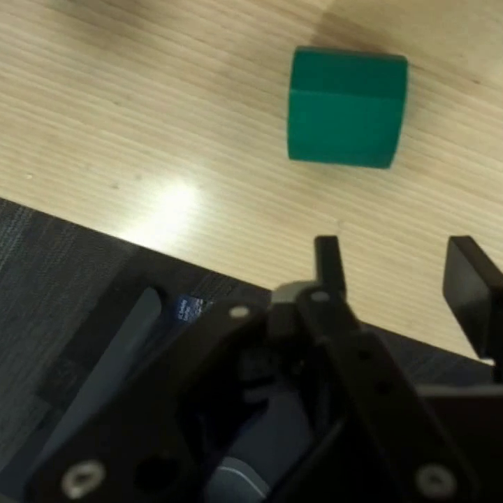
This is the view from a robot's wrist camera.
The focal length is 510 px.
**Can you estimate how wide the green block actually is in cm?**
3.7 cm

**Give the depth of the green block relative to the camera. Answer in cm.**
16.2 cm

